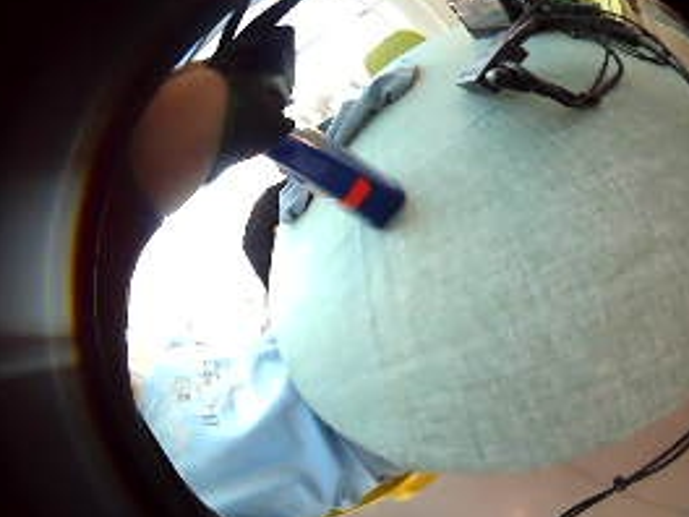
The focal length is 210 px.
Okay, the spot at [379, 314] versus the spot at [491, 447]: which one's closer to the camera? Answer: the spot at [491, 447]
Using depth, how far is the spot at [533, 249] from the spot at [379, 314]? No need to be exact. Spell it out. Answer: eleven centimetres
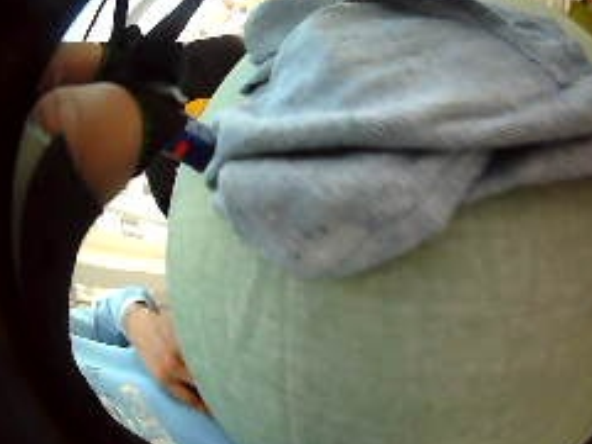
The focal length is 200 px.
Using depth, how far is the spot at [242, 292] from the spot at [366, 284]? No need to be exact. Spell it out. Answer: eleven centimetres
